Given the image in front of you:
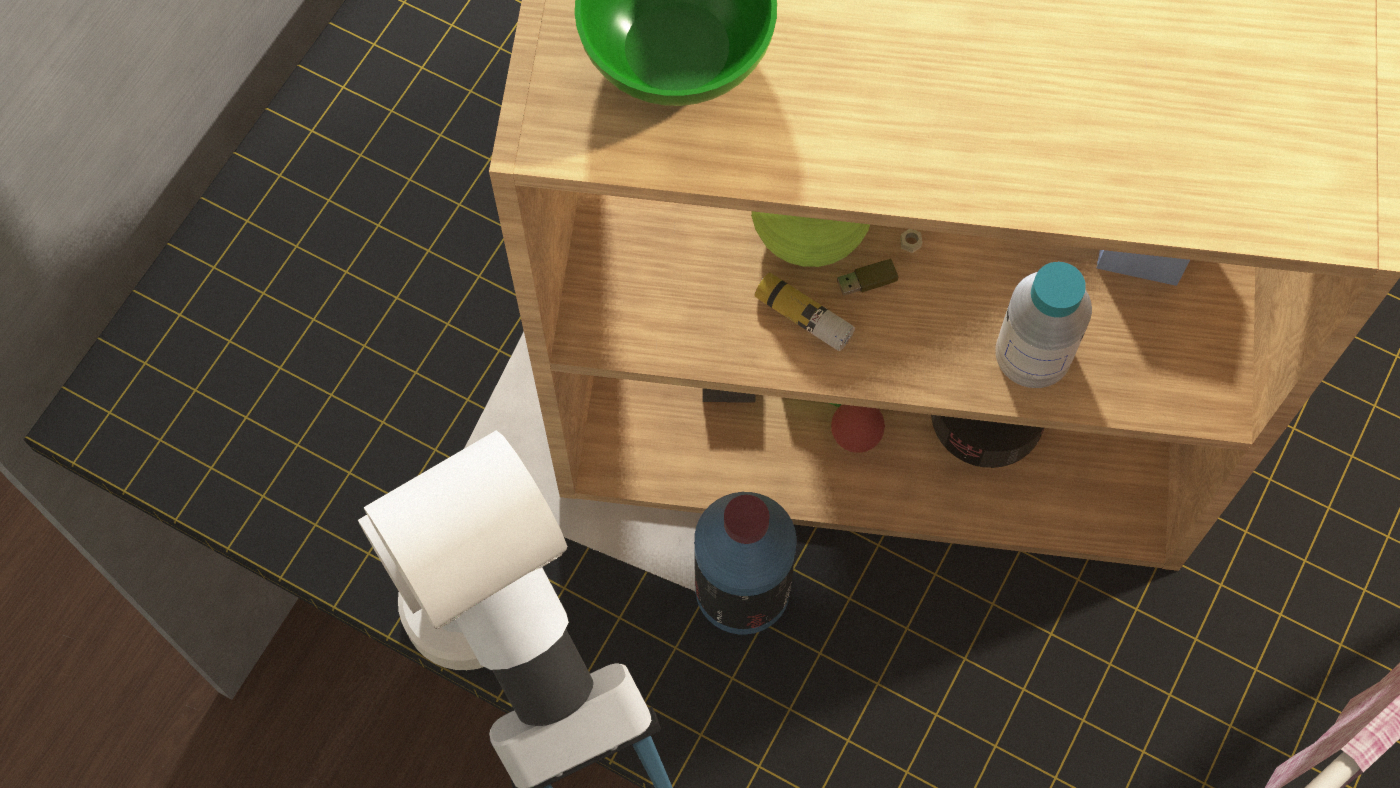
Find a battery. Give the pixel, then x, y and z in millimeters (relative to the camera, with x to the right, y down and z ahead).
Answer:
(804, 311), at (65, -52, 1206)

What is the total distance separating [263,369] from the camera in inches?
58.76

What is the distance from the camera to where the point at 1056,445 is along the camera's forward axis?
145.1 centimetres

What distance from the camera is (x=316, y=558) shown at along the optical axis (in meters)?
1.434

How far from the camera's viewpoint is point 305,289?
1.518m

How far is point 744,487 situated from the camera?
1439mm

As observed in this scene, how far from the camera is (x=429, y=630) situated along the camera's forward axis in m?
1.376

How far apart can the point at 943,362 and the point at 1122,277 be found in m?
0.131

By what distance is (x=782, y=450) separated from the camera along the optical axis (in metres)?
1.450

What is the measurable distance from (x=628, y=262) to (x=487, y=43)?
0.440m

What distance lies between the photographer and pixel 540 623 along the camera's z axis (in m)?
1.034

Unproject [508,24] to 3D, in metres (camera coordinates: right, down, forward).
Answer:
(-0.160, -0.309, 1.611)

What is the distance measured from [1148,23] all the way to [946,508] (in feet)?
1.647

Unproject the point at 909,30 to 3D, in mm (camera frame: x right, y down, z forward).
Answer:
(111, -192, 1018)

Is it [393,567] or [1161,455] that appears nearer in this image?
[393,567]

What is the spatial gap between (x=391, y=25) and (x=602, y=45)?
66.0cm

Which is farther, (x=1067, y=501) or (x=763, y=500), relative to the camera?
(x=1067, y=501)

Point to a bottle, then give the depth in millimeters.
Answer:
(744, 562), 1290 millimeters

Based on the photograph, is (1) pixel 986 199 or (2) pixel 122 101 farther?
(2) pixel 122 101
